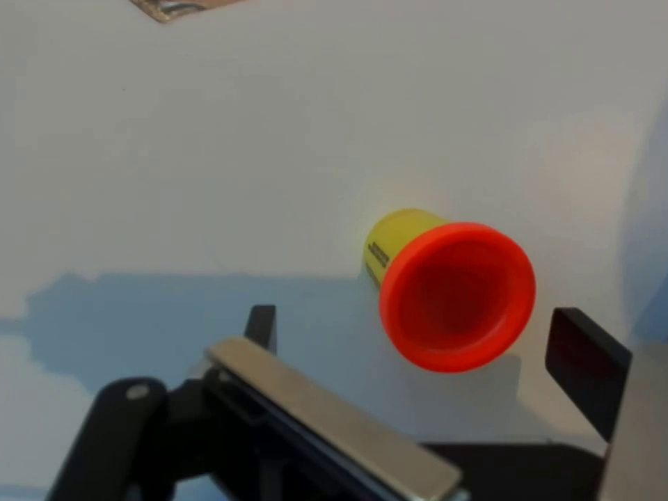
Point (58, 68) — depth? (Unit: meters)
0.168 meters, roughly.
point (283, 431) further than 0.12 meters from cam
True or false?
False
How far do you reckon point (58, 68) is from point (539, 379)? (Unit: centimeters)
That's roughly 23.6 centimeters.
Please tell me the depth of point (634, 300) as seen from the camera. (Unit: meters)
About 0.237 meters.
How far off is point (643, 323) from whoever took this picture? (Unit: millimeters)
That's 241 millimeters.
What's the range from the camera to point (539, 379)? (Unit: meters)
Roughly 0.242 meters from the viewpoint.
